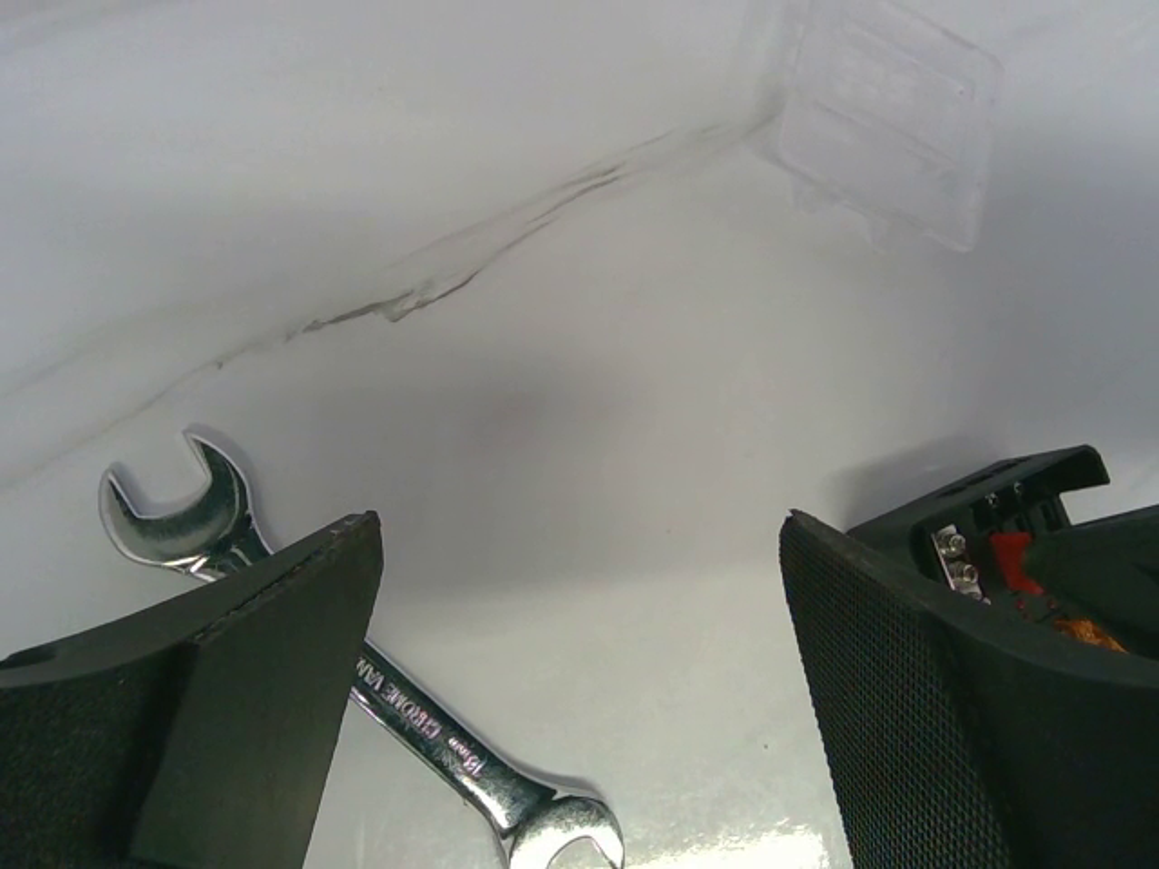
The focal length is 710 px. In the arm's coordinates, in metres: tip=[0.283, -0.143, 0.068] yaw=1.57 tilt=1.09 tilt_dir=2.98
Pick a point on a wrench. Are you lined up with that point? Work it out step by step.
Wrench: pixel (210, 538)
Going straight down, the gripper lands at: (496, 537)
Offset right in the picture ≈ -0.076 m
Offset up in the picture ≈ -0.001 m
Picture right, in the arm's axes = (cos(yaw), sin(yaw)) = (cos(1.57), sin(1.57)) = (0.001, 1.000)
Picture up, in the arm's axes = (-sin(yaw), cos(yaw)) = (-1.000, 0.001)
Move = offset right × picture right + offset up × picture up = -0.076 × (0.001, 1.000) + (-0.001) × (-1.000, 0.001) = (0.001, -0.076) m
Target = tip + move = (0.283, -0.143) + (0.001, -0.076) = (0.284, -0.219) m
Length of the move = √(0.001² + (-0.076)²) = 0.076 m
Lined up (within 0.02 m)? 0.076 ≥ 0.02, so no
